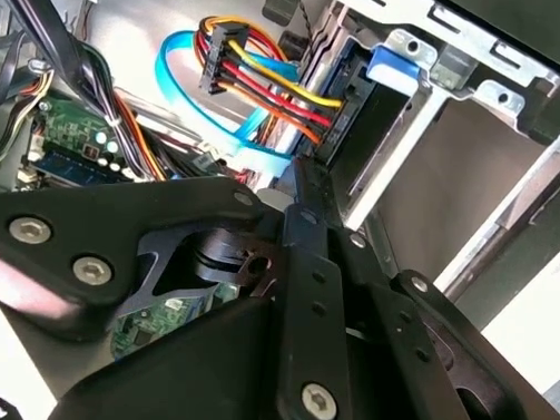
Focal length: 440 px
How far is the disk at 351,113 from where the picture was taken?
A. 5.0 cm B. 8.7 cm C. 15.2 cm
C
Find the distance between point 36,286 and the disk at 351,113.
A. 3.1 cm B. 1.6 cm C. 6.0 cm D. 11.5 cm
D
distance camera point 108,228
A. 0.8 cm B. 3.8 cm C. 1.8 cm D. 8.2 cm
D
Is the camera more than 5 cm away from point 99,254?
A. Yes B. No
A
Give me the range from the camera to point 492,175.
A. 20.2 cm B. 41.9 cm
A
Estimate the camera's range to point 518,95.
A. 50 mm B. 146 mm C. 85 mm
B
